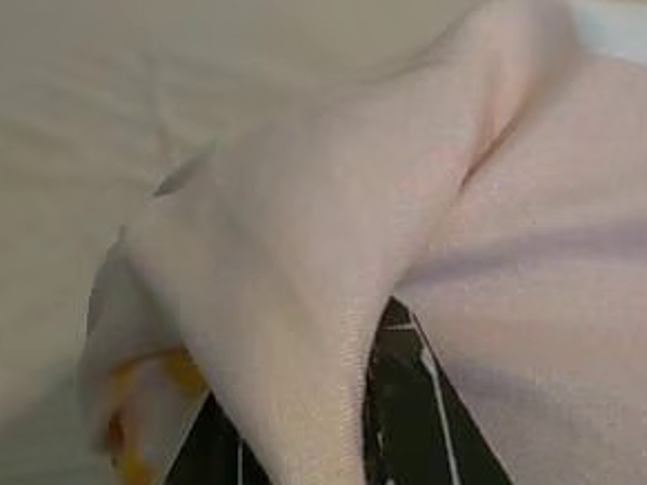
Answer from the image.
Input: Quick one: depth of the spot at x=219, y=372? In cm, please. Reply in plain English.
Output: About 8.1 cm.
Input: The spot at x=574, y=201 vs the spot at x=152, y=72: is the first one nearer the camera?
Output: Yes
Input: how about the spot at x=552, y=221, is it farther than 7 cm from the camera
Output: Yes
Input: Can you estimate how far the spot at x=219, y=372 is from the spot at x=552, y=221? In cm, please. Reply in plain English.
Output: Best guess: 5.4 cm.
Input: How far away does the spot at x=583, y=385 sit from the point where this was shot? In cm, please. Reply in plain English.
Output: Roughly 10.3 cm.
Input: Camera-to-spot at x=401, y=312 range? In cm, please. Reply in plain English.
Output: 8.8 cm, roughly.
Input: Quick check: how far is the spot at x=356, y=225 from the spot at x=152, y=72? In cm, please. Reply in plain English.
Output: Around 69.4 cm.
